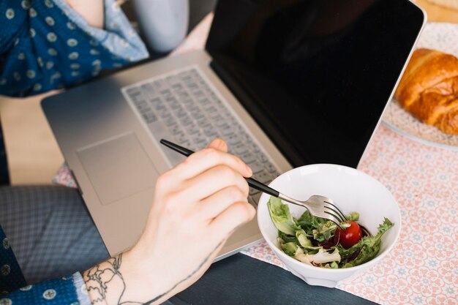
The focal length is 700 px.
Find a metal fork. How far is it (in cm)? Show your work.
Location: (311, 203)
Edge pixels: (160, 142), (346, 219)
Size in the image = √((346 - 160)² + (219 - 142)²) = 201 px
Real size ≈ 18.5 cm
Depth = focal length · real size / size in the image = 700 · 18.5 / 201 = 64.4 cm
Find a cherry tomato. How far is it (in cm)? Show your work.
Location: (349, 235)
Edge pixels: (340, 243), (358, 226)
Size in the image = √((358 - 340)² + (243 - 226)²) = 25 px
Real size ≈ 2.3 cm
Depth = focal length · real size / size in the image = 700 · 2.3 / 25 = 64.4 cm
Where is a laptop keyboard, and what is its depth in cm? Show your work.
Location: (195, 120)
Edge pixels: (137, 83), (277, 174)
Size in the image = √((277 - 137)² + (174 - 83)²) = 167 px
Real size ≈ 19.9 cm
Depth = focal length · real size / size in the image = 700 · 19.9 / 167 = 83.4 cm
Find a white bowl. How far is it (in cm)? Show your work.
Location: (348, 202)
Edge pixels: (257, 218), (398, 208)
Size in the image = √((398 - 257)² + (218 - 208)²) = 141 px
Real size ≈ 13.1 cm
Depth = focal length · real size / size in the image = 700 · 13.1 / 141 = 65.0 cm
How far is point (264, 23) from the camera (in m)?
0.818
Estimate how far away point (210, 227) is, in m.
0.581
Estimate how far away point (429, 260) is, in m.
0.673
